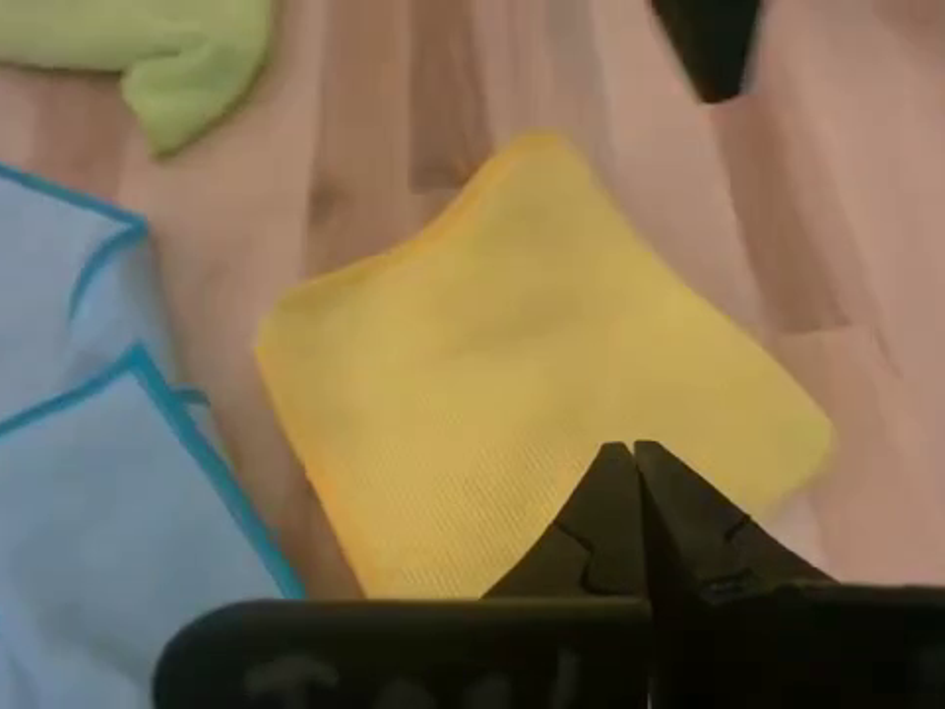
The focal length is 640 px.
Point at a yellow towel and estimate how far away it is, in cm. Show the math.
Position in the image: (516, 375)
Opposite edges: (334, 533), (694, 292)
Span in pixels = sqrt((694 - 334)^2 + (533 - 292)^2) = 433 px
True span: about 15.3 cm
Distance from the camera = focal length * true span / span in pixels = 640 * 15.3 / 433 = 22.6 cm
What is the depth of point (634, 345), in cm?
23.3
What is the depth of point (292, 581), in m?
0.20
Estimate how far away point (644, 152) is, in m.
0.27
